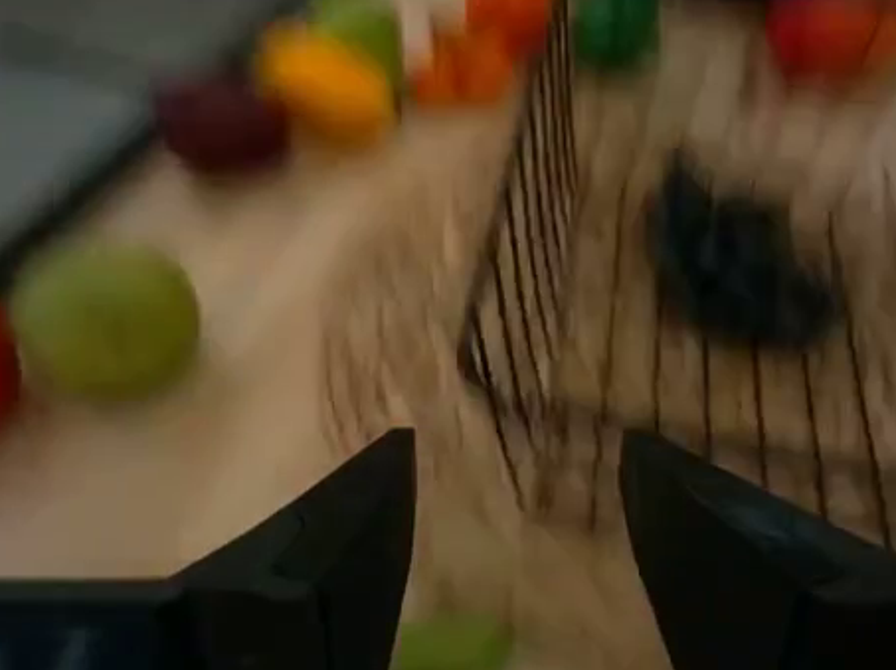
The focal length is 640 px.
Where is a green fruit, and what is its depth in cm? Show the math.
Pixel: (101, 309)
Endpoints: (104, 244), (104, 398)
Size in pixels = 398 - 244 = 154 px
Physical size ~ 7.5 cm
Distance = focal length * physical size / size in pixels = 640 * 7.5 / 154 = 31.2 cm
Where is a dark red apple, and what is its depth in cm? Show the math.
Pixel: (220, 125)
Endpoints: (159, 126), (287, 126)
Size in pixels = 287 - 159 = 128 px
Physical size ~ 7.7 cm
Distance = focal length * physical size / size in pixels = 640 * 7.7 / 128 = 38.5 cm
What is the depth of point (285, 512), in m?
0.073
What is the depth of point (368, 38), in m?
0.417
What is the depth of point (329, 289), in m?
0.355
